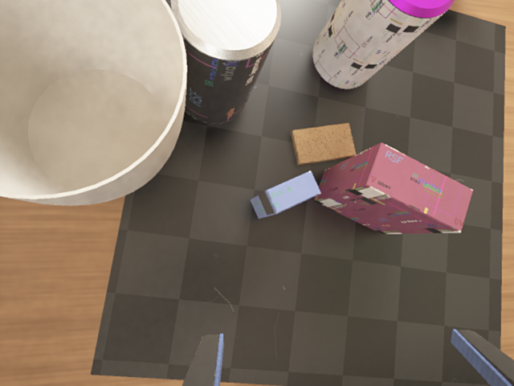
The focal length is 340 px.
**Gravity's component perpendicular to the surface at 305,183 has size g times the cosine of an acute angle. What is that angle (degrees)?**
0 degrees

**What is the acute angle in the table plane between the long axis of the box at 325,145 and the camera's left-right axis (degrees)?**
11 degrees

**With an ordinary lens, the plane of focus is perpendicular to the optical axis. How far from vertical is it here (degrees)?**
76 degrees

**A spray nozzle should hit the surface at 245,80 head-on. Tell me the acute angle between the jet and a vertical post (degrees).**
90 degrees

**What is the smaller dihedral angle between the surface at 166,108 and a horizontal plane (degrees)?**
73 degrees

